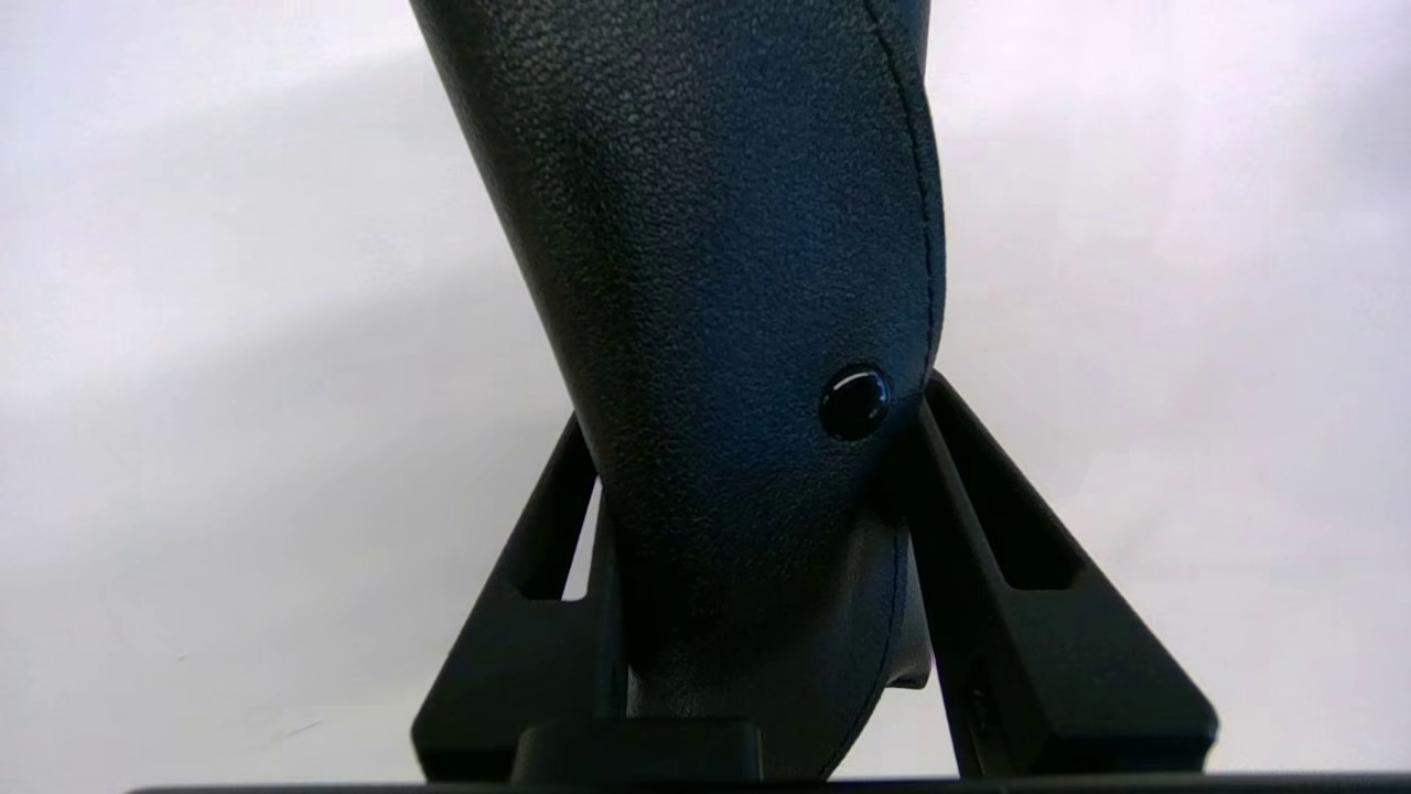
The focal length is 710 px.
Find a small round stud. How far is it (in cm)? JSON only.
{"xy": [853, 399], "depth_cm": 10.2}
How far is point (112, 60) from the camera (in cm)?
18.8
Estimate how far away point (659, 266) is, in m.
0.085
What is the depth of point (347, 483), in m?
0.219
